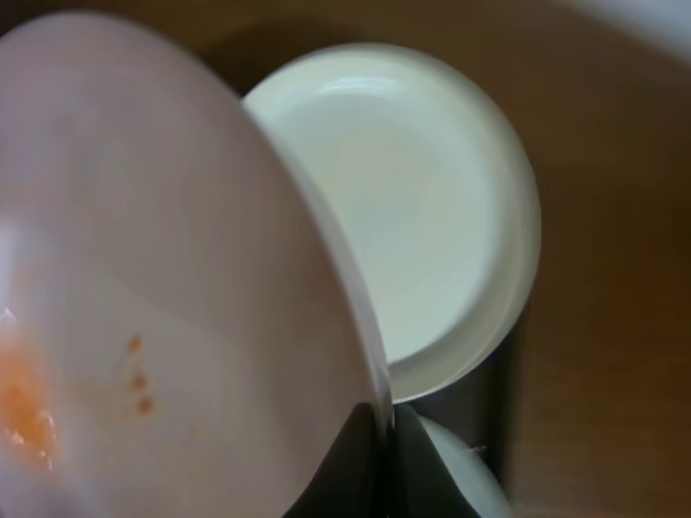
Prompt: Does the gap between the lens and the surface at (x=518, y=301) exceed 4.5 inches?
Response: Yes

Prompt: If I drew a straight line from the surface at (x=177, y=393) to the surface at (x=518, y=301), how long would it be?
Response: About 8.2 inches

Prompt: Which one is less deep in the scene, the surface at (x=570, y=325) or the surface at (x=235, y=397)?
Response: The surface at (x=235, y=397)

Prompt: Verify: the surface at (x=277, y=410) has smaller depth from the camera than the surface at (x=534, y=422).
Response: Yes

